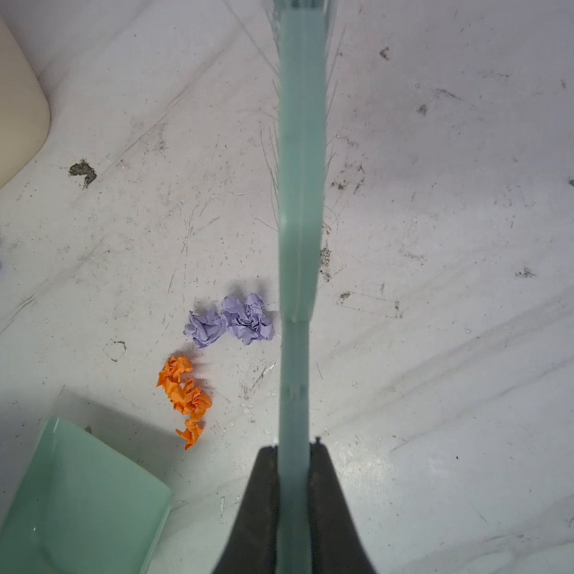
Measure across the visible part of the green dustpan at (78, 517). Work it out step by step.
Real size ~ 12.8 cm
Opposite edges: (17, 491), (151, 550)
Size in the image = sqrt((151 - 17)**2 + (550 - 491)**2) = 146 px
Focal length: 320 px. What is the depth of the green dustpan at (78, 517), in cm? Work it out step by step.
Distance = focal length * real size / size in the image = 320 * 12.8 / 146 = 28.1 cm
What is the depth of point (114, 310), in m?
0.314
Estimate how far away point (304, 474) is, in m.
0.079
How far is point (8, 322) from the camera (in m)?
0.337
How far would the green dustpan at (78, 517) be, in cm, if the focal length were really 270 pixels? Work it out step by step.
Distance = focal length * real size / size in the image = 270 * 12.8 / 146 = 23.7 cm
